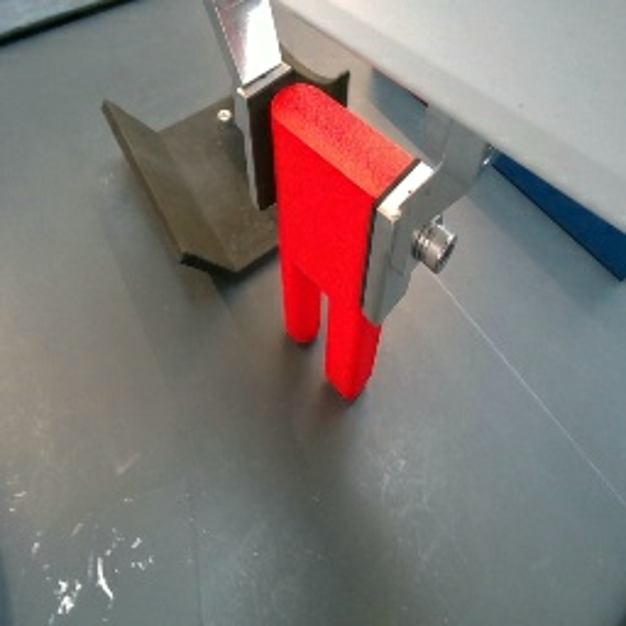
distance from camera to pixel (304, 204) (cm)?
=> 13.8
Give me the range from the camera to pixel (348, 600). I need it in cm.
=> 16.1
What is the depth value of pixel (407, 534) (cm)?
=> 17.2
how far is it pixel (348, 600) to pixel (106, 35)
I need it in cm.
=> 39.3
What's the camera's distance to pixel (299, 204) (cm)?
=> 14.0
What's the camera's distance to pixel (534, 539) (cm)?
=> 17.1
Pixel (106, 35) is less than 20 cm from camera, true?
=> No.
